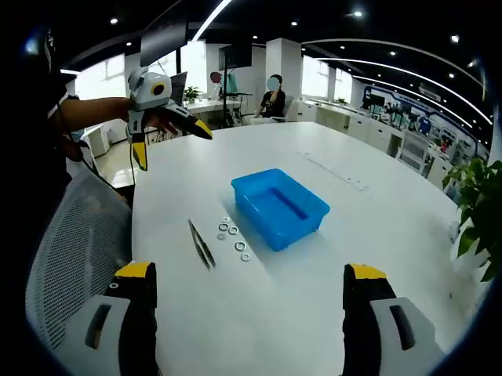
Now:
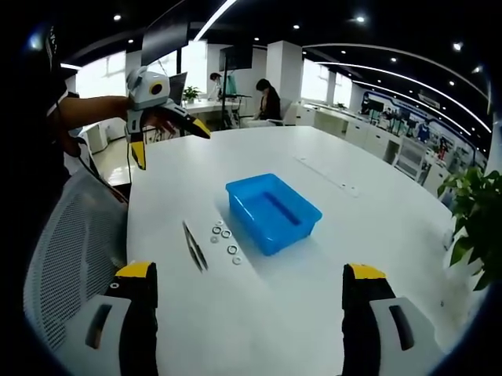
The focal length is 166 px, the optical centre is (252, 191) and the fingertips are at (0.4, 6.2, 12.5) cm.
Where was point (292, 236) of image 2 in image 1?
[301, 230]
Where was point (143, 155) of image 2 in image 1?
[144, 156]
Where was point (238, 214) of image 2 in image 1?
[245, 210]
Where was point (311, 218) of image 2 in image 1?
[318, 212]
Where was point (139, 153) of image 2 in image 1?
[140, 154]
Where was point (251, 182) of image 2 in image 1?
[257, 177]
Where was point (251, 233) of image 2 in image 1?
[258, 229]
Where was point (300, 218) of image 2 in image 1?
[307, 212]
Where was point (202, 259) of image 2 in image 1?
[209, 257]
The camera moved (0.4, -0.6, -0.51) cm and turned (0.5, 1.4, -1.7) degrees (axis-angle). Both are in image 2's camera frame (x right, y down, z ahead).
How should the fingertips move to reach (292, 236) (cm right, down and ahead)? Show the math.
In image 1: (301, 230)
Lens distortion: small
With the camera's turn undone = (301, 230) rotated by (-0.5, -1.4, 1.7) degrees = (296, 233)
Disparity in x = 296 - 292 = 4 px, too small to triangulate
Estimated depth ≈ 25.7 cm
Right of the camera ≈ 6.5 cm
Down from the camera ≈ 7.3 cm
Offset = (right, down, depth) - fingertips = (6.5, 7.3, 25.7) - (0.4, 6.2, 12.5) = (6.1, 1.1, 13.2) cm
Would the fingertips close on that exact spot? no
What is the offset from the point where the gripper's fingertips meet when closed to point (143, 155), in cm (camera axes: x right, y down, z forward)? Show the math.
In image 1: (144, 156)
Lens distortion: too large to triangulate
Estimated depth ≈ 22.2 cm
Right of the camera ≈ -17.7 cm
Down from the camera ≈ -5.8 cm
Offset = (right, down, depth) - fingertips = (-17.7, -5.8, 22.2) - (0.4, 6.2, 12.5) = (-18.1, -12.0, 9.7) cm
Would the fingertips close on that exact spot? no
